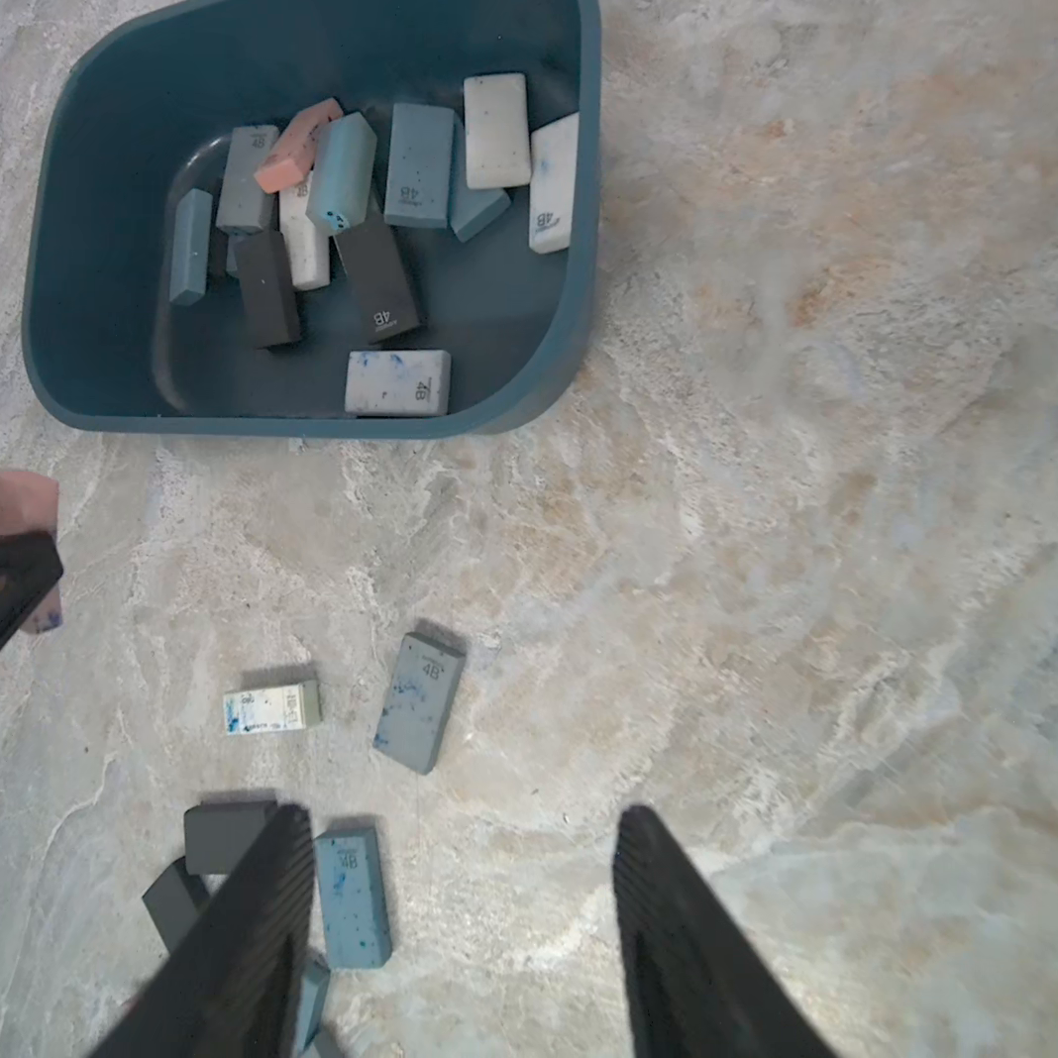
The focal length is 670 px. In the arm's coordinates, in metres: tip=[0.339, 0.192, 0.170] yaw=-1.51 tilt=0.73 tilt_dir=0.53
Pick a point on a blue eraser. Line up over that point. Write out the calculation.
Blue eraser: at (356, 923)
Where the gripper would land: (639, 694)
Gap right in the image ~ -0.108 m
Gap up in the image ~ -0.084 m
Image right, in the arm's axes = (cos(yaw), sin(yaw)) = (cos(-1.51), sin(-1.51)) = (0.061, -0.998)
Image up, in the arm's axes = (-sin(yaw), cos(yaw)) = (0.998, 0.061)
Move = gap right * image right + gap up * image up = -0.108 * (0.061, -0.998) + (-0.084) * (0.998, 0.061) = (-0.090, 0.103) m
Goal = tip + move = (0.339, 0.192) + (-0.090, 0.103) = (0.249, 0.295) m
Distance to move = sqrt((-0.090)**2 + 0.103**2) = 0.137 m
Lined up to begin with (within 0.02 m)? 0.137 >= 0.02, so no
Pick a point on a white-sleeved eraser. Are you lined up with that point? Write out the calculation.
White-sleeved eraser: at (494, 94)
Where the gripper would land: (639, 694)
Gap right in the image ~ -0.043 m
Gap up in the image ~ 0.213 m
Image right, in the arm's axes = (cos(yaw), sin(yaw)) = (cos(-1.51), sin(-1.51)) = (0.061, -0.998)
Image up, in the arm's axes = (-sin(yaw), cos(yaw)) = (0.998, 0.061)
Move = gap right * image right + gap up * image up = -0.043 * (0.061, -0.998) + 0.213 * (0.998, 0.061) = (0.210, 0.056) m
Goal = tip + move = (0.339, 0.192) + (0.210, 0.056) = (0.549, 0.248) m
Distance to move = sqrt(0.210**2 + 0.056**2) = 0.217 m
Lined up (within 0.02 m)? 0.217 >= 0.02, so no
